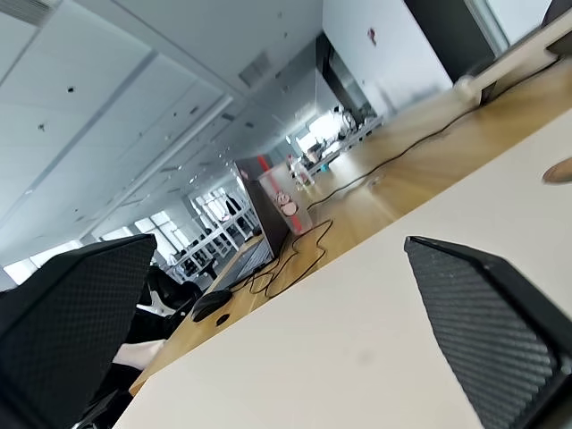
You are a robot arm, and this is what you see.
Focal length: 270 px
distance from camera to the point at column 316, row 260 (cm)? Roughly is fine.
Approximately 45 centimeters.
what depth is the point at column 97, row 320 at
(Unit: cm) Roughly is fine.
Approximately 6 centimeters.
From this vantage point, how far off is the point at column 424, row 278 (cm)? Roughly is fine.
Approximately 9 centimeters.
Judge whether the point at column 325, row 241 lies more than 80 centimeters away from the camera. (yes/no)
No.
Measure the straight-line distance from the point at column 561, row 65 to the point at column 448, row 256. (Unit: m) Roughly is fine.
Approximately 0.63 meters.
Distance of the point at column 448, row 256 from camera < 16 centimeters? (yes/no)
Yes.
